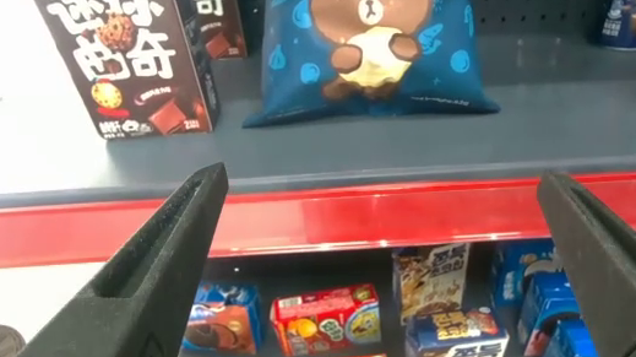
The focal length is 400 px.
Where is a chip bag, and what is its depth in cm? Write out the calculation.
Pixel: (375, 46)
Endpoints: (262, 52), (473, 40)
Span in pixels = sqrt((473 - 262)^2 + (52 - 40)^2) = 211 px
Physical span: about 16.0 cm
Distance = focal length * physical span / span in pixels = 400 * 16.0 / 211 = 30.3 cm
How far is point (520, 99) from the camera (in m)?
0.349
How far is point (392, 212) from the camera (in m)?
0.267
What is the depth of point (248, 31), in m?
0.455
